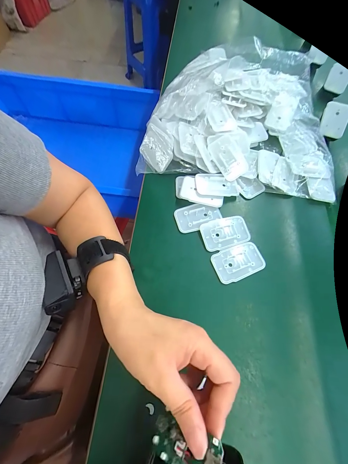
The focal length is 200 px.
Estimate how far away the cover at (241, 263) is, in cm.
27.8
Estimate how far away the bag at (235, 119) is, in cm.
34.6
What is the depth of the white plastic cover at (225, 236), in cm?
29.3
